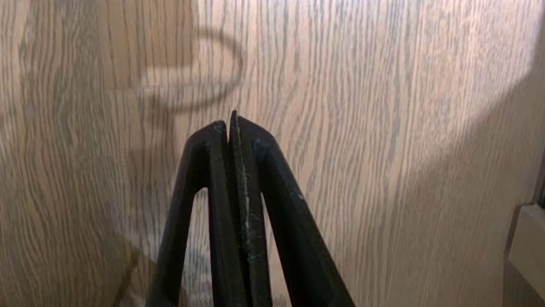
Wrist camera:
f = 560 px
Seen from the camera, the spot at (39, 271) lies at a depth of 51.0 centimeters.
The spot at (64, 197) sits 48.3 centimeters from the camera.
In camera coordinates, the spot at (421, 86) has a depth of 49.4 centimeters.
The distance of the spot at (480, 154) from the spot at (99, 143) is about 33.8 centimeters.
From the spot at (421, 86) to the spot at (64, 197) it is 32.6 centimeters.
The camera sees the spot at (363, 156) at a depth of 51.1 centimeters.
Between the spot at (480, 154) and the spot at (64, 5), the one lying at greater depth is the spot at (480, 154).
